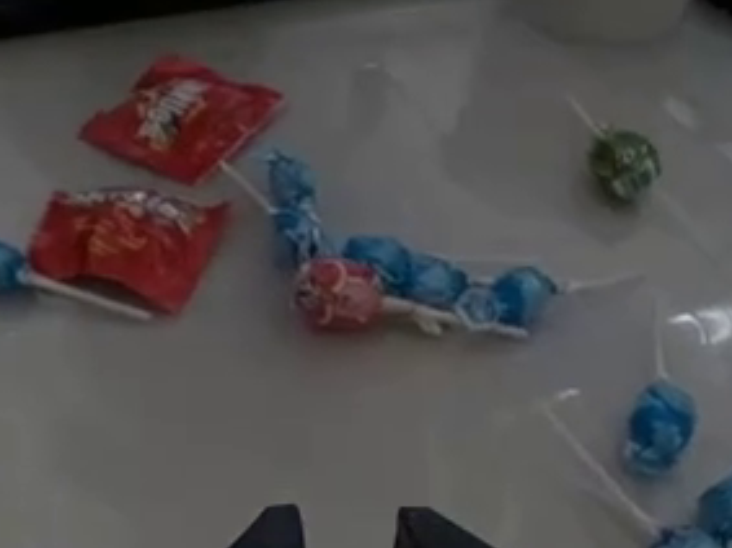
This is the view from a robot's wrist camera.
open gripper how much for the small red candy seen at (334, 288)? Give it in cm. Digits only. 3.1
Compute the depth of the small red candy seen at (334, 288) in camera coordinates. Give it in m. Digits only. 0.303
